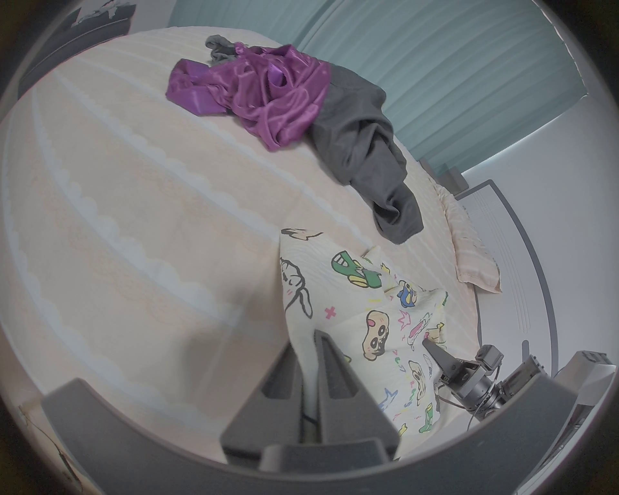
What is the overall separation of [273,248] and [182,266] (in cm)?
7.4

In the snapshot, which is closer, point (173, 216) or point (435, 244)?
point (173, 216)

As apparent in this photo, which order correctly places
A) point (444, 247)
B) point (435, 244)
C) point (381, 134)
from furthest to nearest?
point (444, 247), point (435, 244), point (381, 134)

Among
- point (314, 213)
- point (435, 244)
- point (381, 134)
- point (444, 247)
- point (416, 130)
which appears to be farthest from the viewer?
point (416, 130)

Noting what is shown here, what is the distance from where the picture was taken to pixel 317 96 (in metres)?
0.186

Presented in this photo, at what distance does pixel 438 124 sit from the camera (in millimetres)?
947

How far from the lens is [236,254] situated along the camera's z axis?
0.124m

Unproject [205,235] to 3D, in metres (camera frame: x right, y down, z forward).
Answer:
(-0.079, -0.009, 0.115)

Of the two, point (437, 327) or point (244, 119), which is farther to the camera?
point (437, 327)

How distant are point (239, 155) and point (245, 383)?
20.8 cm

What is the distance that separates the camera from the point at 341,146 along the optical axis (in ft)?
0.629

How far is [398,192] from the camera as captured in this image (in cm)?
26.0

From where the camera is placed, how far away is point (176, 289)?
0.299ft

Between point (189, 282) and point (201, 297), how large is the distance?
0.014m

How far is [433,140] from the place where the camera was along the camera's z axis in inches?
42.38

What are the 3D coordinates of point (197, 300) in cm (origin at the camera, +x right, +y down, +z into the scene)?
(-7.5, 3.5, 9.7)

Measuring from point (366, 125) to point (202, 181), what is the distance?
0.707 ft

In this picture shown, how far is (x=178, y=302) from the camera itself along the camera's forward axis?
0.089 metres

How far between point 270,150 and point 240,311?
0.606 feet

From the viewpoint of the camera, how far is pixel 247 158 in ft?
0.537

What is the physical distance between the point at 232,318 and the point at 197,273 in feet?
0.132

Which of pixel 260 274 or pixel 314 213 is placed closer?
pixel 260 274

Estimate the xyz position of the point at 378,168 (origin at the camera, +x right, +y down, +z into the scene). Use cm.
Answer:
(11.1, -12.8, 24.1)
